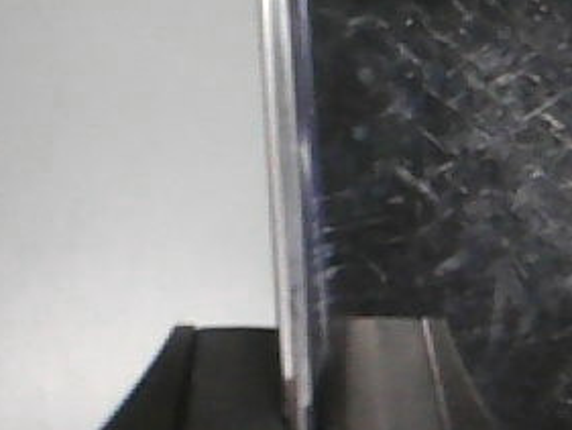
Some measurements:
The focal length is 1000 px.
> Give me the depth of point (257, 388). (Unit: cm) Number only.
10.5
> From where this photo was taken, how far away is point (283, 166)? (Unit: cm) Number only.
14.9
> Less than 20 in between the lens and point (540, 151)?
yes
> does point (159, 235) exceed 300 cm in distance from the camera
no
